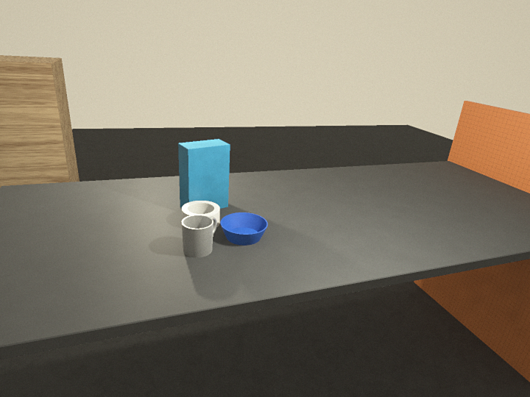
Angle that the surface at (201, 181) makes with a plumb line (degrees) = 0 degrees
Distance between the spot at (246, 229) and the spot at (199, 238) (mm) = 192 millimetres
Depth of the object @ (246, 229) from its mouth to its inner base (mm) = 39 millimetres
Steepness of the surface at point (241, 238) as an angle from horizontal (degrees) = 69 degrees
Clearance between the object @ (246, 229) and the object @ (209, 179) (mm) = 121 millimetres
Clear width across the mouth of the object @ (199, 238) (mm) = 70 millimetres
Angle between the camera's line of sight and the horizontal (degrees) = 23 degrees
